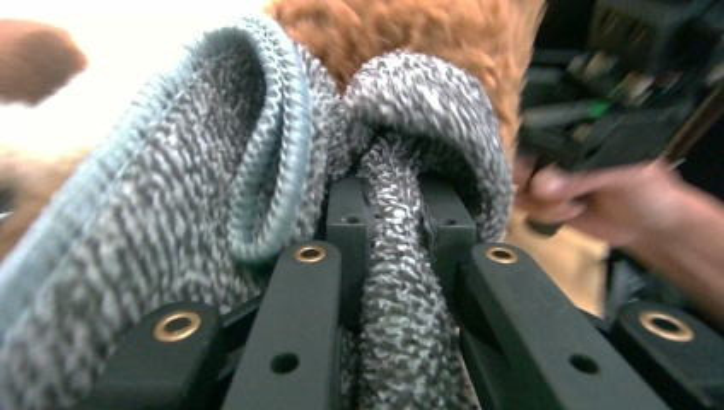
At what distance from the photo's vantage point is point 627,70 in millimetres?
171

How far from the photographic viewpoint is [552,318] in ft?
0.19

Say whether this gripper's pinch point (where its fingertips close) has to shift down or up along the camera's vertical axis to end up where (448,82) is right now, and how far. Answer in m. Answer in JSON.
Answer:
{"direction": "up", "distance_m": 0.027}

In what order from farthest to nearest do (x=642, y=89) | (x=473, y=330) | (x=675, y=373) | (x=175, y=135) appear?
(x=642, y=89)
(x=175, y=135)
(x=473, y=330)
(x=675, y=373)

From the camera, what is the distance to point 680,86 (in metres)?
0.17

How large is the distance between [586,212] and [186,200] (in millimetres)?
231

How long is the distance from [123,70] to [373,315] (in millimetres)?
229

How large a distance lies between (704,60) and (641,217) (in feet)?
0.32

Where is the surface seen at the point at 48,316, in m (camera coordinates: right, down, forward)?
(-0.065, 0.023, 0.076)

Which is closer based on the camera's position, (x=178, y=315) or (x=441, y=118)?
(x=178, y=315)

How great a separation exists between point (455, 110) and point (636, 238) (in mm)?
209

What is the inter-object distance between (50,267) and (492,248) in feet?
0.31

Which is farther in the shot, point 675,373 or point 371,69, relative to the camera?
point 371,69

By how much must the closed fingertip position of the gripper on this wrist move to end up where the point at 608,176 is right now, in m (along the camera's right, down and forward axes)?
(0.127, -0.011, 0.088)

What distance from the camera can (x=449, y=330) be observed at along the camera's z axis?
0.08 metres

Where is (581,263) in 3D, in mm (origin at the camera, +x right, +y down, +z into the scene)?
(181, 48, 304)

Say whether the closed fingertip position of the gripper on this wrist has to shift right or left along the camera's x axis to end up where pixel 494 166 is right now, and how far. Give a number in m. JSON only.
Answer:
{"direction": "right", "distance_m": 0.030}

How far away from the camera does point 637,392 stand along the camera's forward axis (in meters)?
0.05

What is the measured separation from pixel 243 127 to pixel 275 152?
0.01m

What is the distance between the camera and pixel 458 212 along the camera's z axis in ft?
0.29

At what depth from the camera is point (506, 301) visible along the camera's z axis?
0.06 meters

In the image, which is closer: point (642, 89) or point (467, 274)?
point (467, 274)

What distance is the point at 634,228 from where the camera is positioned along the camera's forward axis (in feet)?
0.74

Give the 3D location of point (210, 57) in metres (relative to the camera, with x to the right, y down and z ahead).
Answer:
(-0.040, -0.039, 0.096)

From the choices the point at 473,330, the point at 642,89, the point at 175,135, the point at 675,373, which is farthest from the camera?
the point at 642,89

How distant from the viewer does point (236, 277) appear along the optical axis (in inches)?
3.48

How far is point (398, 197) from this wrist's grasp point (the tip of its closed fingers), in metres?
0.02
